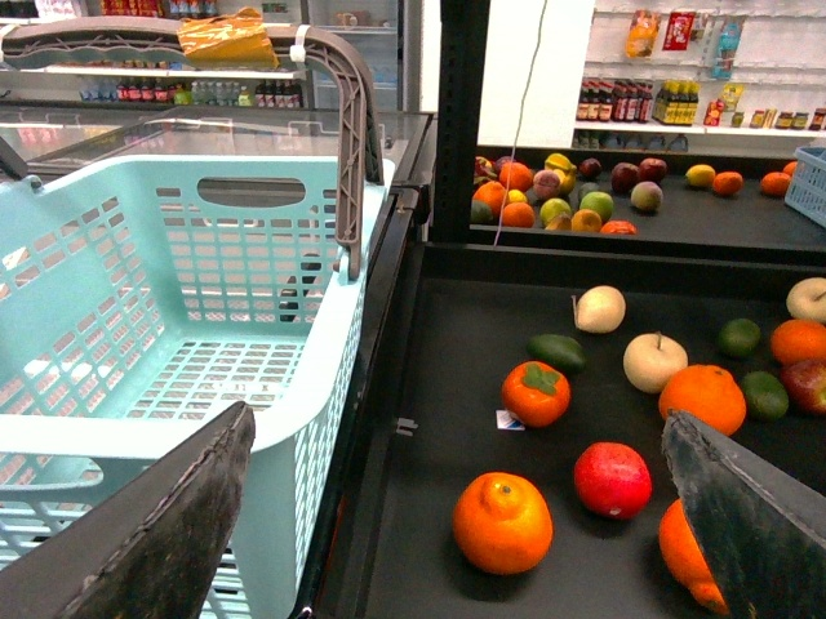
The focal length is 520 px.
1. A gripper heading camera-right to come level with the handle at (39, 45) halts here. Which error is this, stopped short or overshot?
overshot
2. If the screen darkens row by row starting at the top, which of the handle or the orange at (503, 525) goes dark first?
the handle
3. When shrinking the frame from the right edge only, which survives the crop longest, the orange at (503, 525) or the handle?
the handle
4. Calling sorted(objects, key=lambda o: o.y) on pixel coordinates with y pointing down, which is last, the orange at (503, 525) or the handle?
the orange
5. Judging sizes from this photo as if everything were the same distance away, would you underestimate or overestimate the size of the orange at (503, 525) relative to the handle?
underestimate
